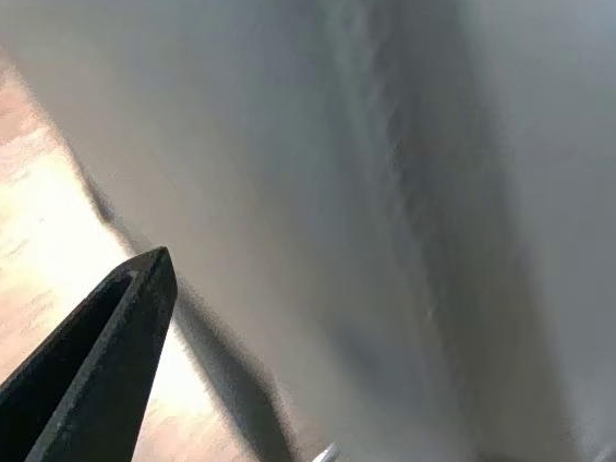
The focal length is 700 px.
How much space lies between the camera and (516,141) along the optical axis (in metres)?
0.316

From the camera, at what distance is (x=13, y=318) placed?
1309 millimetres

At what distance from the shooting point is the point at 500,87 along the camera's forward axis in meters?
0.346

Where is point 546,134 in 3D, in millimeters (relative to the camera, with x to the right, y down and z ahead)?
(109, -44, 314)

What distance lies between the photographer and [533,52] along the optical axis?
1.174 feet

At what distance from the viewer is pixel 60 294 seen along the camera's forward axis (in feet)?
4.268

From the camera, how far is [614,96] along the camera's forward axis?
0.321m

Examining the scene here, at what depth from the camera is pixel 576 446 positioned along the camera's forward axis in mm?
217

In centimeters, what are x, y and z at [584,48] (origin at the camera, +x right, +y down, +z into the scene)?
(14.1, -9.2, 35.1)

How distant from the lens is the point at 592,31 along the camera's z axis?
35.9cm

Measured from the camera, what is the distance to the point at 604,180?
0.287 m
